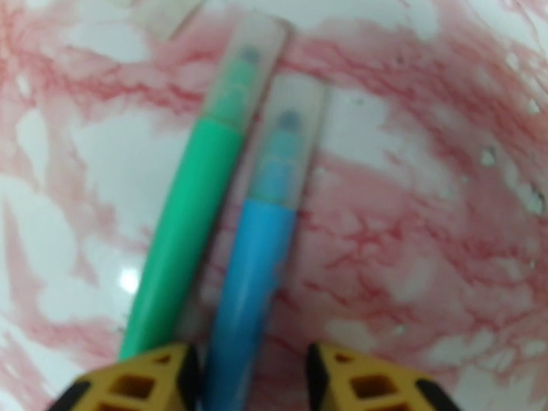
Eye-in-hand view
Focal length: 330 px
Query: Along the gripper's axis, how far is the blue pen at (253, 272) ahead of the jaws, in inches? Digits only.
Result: 0.2
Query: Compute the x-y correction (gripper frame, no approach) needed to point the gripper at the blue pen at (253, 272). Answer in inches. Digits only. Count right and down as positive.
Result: (-0.1, -1.3)
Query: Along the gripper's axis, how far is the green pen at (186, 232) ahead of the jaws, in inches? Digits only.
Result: 0.6
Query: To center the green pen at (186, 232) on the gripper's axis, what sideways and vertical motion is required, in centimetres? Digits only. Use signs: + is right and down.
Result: (-2.0, -3.8)
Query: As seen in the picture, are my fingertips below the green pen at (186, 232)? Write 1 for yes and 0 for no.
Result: 1
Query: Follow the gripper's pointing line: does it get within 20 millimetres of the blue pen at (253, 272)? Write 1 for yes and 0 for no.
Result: 0
